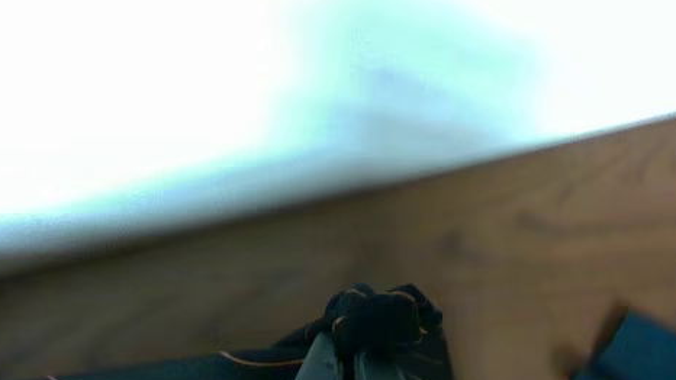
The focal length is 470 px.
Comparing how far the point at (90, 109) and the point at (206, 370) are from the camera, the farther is the point at (206, 370).
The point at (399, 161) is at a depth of 42.6 centimeters.
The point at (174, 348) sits 42.1 centimeters from the camera.
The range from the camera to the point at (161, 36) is 27.1 centimeters.
